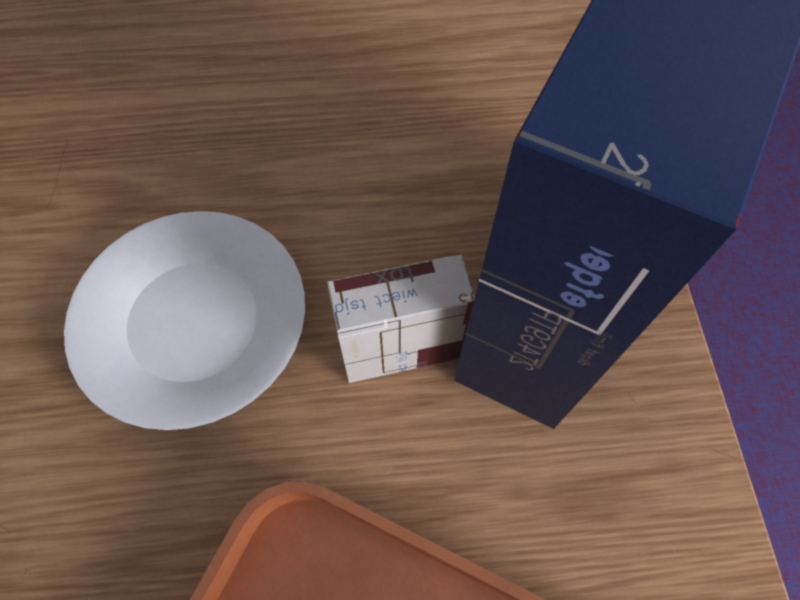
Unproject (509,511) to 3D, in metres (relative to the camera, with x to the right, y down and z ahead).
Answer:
(0.059, 0.115, 0.345)

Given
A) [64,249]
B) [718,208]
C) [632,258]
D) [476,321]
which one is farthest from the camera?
[64,249]

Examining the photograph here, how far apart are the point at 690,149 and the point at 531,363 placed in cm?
14.5

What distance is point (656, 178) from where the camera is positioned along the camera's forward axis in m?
0.172

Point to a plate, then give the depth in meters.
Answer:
[184, 320], 0.388 meters

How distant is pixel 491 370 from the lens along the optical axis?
1.091 feet

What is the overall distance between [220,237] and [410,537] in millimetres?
217

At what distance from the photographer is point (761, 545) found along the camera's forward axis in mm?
337

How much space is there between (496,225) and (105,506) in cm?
27.0

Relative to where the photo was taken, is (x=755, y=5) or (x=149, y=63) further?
(x=149, y=63)

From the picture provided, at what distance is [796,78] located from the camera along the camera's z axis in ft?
4.408

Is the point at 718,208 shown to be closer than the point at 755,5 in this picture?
Yes

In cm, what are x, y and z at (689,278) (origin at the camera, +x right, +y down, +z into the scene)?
(8.7, -0.6, 19.2)

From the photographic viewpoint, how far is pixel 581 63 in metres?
0.190

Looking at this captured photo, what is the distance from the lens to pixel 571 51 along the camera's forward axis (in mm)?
192

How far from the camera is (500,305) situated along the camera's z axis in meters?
0.266

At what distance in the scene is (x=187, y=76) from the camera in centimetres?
47.7

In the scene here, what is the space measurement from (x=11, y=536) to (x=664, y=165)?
0.364m
